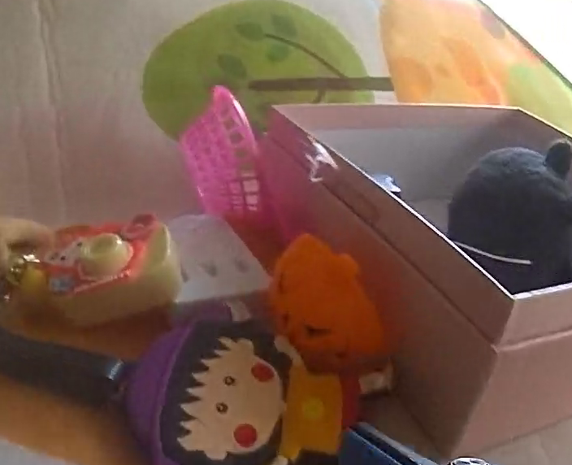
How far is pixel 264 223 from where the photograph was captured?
0.325 meters

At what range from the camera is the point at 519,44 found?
1.817 feet

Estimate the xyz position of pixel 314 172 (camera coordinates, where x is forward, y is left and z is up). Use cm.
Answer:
(25.7, -1.3, 2.5)

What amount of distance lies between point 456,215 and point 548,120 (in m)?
0.269

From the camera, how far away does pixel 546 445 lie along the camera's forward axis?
0.712ft

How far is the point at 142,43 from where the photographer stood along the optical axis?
0.381m

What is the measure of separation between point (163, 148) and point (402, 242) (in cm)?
19.9

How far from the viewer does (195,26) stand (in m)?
0.396

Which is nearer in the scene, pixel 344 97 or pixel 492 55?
pixel 344 97

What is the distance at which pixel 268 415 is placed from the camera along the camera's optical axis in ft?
0.661

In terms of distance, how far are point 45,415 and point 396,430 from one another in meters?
0.129

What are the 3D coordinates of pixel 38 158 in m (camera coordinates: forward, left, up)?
(0.348, 0.150, 0.048)

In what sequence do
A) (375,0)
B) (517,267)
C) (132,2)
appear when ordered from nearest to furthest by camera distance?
(517,267) < (132,2) < (375,0)

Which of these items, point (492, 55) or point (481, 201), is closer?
point (481, 201)

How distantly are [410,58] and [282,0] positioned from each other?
11.0 cm

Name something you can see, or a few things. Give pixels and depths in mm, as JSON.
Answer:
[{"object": "yellow cake charm", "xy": [108, 271], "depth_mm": 235}, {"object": "pink mini basket", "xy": [227, 161], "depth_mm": 314}, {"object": "orange pumpkin charm", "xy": [328, 302], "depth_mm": 227}, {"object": "witch-doll keychain", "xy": [231, 401], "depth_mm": 203}, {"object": "black plush", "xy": [519, 214], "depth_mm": 285}]

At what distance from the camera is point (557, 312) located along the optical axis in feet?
0.629

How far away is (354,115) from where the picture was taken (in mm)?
351
